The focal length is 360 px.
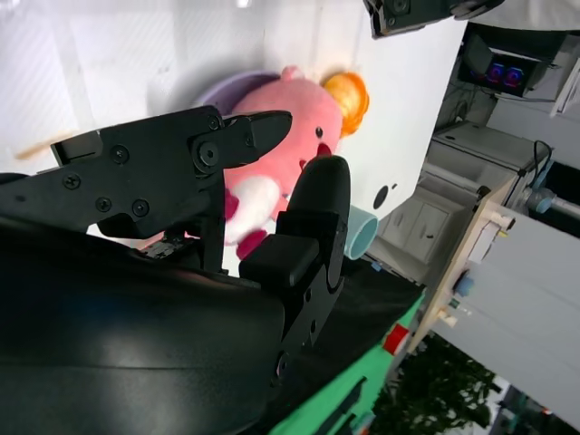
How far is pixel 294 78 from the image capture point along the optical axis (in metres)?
0.337

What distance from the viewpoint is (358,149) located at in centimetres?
61.3

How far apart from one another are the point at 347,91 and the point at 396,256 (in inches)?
76.32

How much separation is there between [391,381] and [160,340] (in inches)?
194.03

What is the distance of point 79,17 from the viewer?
0.778 feet

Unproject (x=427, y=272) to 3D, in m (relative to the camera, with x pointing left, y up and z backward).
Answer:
(-0.819, -0.317, -2.170)

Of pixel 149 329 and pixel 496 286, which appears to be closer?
pixel 149 329

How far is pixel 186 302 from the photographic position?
0.068 metres

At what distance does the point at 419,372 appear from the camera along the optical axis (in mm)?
4409

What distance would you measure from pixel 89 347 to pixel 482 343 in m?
2.819

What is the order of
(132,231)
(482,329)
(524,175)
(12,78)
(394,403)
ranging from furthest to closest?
(394,403) → (482,329) → (524,175) → (12,78) → (132,231)

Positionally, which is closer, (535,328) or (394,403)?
(535,328)

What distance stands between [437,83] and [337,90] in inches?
15.68

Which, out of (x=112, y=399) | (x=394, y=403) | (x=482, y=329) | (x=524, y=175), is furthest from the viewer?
(x=394, y=403)

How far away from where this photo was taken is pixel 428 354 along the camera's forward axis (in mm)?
4396

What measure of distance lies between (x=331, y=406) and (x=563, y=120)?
2851mm

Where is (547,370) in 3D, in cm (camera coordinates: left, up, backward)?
(-158.6, -93.3, -219.4)

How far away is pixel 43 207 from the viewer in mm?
64

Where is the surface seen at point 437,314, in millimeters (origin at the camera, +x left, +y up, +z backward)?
(-966, -627, -2378)

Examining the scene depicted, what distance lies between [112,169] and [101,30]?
23.7 cm

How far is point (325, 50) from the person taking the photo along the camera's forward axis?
1.414 feet

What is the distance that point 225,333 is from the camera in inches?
2.86

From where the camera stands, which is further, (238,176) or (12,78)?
(238,176)
